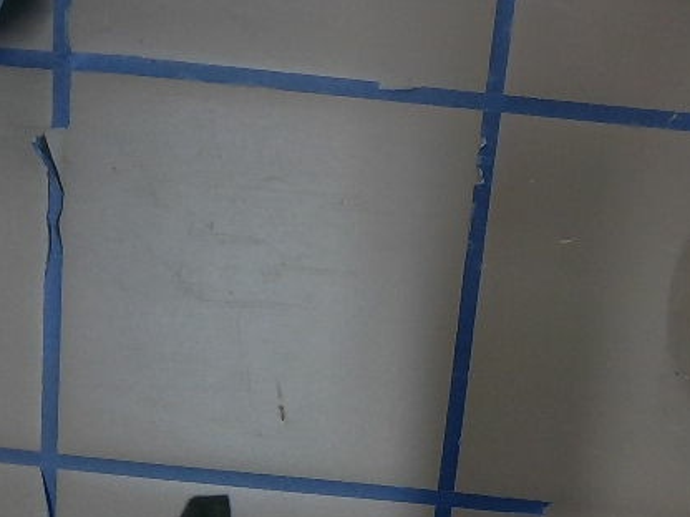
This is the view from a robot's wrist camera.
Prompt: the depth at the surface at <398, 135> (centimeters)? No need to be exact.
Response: 43

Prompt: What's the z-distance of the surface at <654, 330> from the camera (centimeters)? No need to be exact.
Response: 44

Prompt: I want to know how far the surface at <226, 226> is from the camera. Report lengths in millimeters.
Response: 444

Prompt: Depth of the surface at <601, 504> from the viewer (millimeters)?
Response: 460

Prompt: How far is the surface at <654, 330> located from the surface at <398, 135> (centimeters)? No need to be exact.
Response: 19

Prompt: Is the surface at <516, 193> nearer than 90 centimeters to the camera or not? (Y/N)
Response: Y

